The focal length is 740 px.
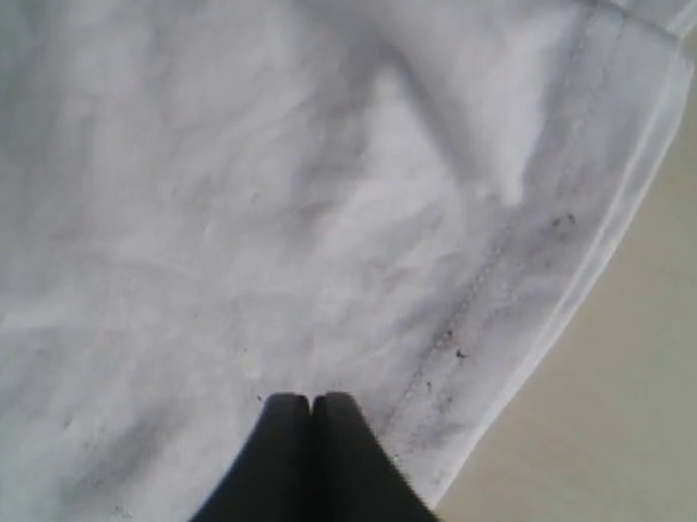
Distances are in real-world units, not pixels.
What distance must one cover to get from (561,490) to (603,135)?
88 mm

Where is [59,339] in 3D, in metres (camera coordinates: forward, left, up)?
(0.192, 0.075, -0.020)

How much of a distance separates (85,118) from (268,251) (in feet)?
0.194

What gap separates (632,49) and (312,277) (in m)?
0.097

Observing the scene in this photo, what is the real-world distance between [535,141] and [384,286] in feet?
0.171

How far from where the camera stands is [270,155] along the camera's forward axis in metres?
0.190

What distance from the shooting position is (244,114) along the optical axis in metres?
0.190

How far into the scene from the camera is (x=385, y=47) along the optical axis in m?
0.189

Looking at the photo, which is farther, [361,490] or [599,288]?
[599,288]

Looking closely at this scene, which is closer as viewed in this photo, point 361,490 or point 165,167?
point 361,490

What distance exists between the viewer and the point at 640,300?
0.622ft

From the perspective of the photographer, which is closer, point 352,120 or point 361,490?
point 361,490

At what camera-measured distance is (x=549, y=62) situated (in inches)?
7.41

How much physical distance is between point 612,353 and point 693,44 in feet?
0.257

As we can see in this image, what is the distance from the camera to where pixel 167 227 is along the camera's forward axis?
191mm

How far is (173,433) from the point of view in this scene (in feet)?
0.626

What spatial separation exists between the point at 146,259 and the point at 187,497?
62mm

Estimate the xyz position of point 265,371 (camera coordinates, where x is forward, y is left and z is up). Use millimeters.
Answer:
(190, 21, -28)

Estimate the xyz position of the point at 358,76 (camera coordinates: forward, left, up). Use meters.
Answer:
(0.190, -0.002, 0.047)

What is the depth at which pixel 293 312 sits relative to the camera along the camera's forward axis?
19.0 centimetres

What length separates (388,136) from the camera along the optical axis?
19.0 centimetres
